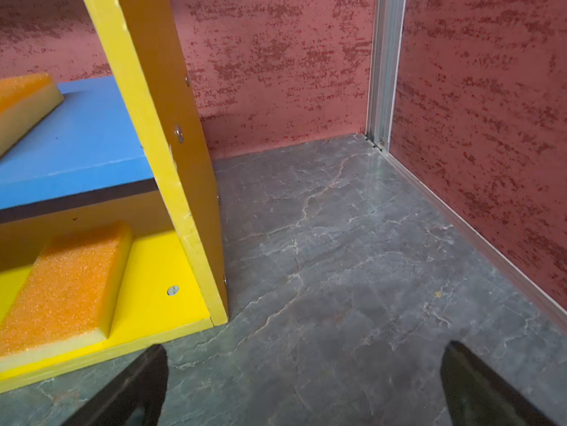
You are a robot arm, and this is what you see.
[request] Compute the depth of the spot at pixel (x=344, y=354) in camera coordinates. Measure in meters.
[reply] Depth: 0.206 m.
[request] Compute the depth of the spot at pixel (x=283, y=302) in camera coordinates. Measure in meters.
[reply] Depth: 0.242 m.
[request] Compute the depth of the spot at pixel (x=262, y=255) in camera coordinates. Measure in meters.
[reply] Depth: 0.284 m.
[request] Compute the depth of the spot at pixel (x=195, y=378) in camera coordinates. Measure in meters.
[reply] Depth: 0.206 m.
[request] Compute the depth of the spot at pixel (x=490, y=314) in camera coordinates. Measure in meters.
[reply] Depth: 0.213 m.
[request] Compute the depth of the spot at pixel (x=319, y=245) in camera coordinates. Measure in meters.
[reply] Depth: 0.287 m.
